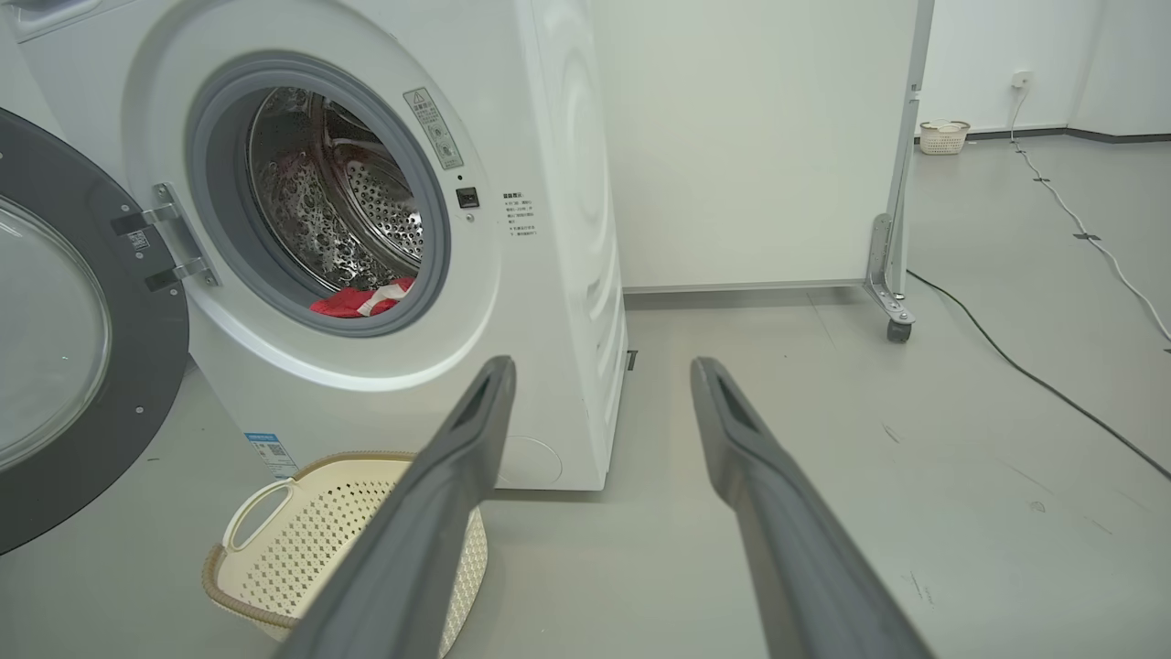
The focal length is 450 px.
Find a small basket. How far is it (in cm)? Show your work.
Position in the image: (266, 573)
Edges: (234, 613), (348, 453)
Size in the image = √((348 − 234)² + (613 − 453)²) = 196 px
Actual size ≈ 22.9 cm
Depth = focal length × actual size / size in the image = 450 × 22.9 / 196 = 52.6 cm
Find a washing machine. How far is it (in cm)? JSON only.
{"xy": [230, 158], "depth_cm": 52.2}
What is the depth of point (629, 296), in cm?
131.2
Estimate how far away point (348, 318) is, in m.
0.603
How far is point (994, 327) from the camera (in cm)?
90.6
